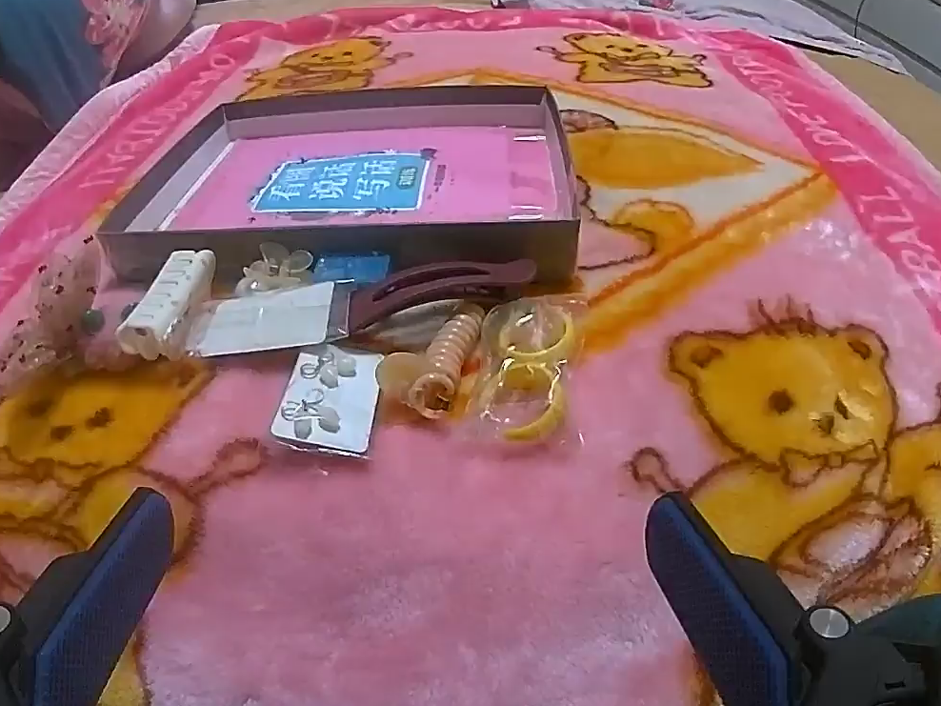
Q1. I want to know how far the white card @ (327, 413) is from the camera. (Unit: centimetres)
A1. Relative to the camera, the white card @ (327, 413) sits at a depth of 24.1 cm.

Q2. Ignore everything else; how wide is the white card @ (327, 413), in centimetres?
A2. The width across the white card @ (327, 413) works out to 4.1 cm.

